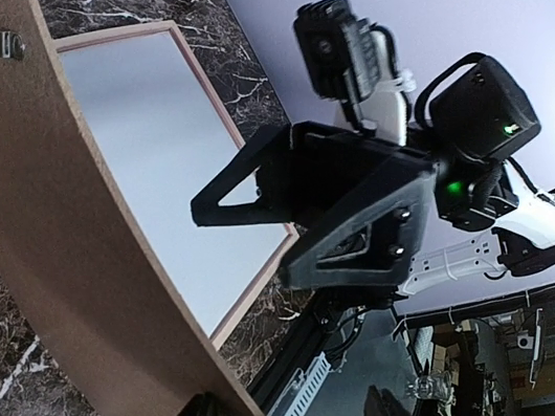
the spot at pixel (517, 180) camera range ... 11.9 in
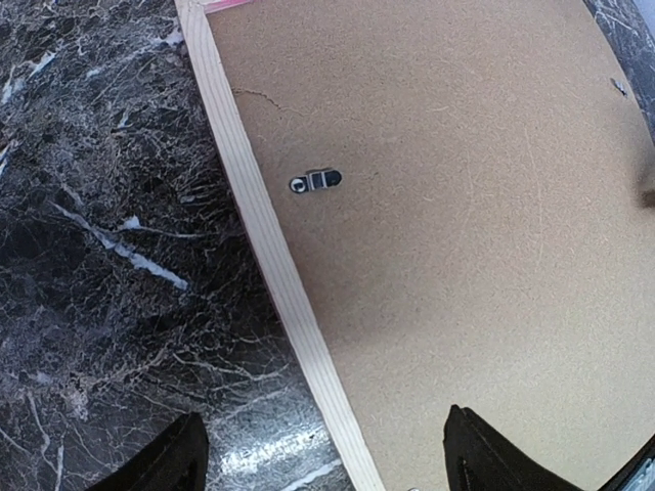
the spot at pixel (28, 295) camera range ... 5.4 in
